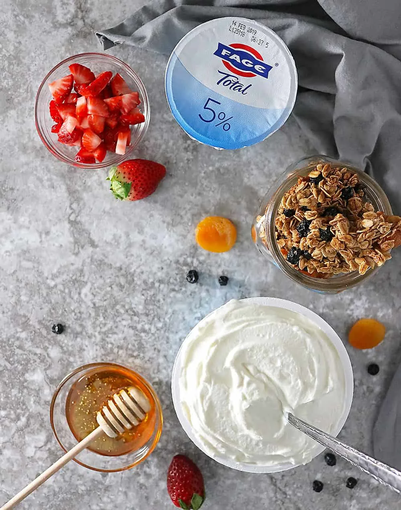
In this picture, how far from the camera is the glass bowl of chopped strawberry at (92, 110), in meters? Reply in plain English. The estimated depth of the glass bowl of chopped strawberry at (92, 110) from the camera is 0.578 metres.
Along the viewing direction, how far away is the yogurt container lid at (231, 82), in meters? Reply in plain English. In this image, the depth of the yogurt container lid at (231, 82) is roughly 0.562 metres.
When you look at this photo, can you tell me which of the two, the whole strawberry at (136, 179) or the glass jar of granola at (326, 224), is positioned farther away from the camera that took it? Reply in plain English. Comparing the whole strawberry at (136, 179) with the glass jar of granola at (326, 224), the object at greater depth is the whole strawberry.
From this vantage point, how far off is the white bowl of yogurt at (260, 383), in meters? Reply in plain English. The white bowl of yogurt at (260, 383) is at a depth of 0.548 metres.
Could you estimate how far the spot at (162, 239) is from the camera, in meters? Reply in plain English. The spot at (162, 239) appears at a camera distance of 0.612 metres.
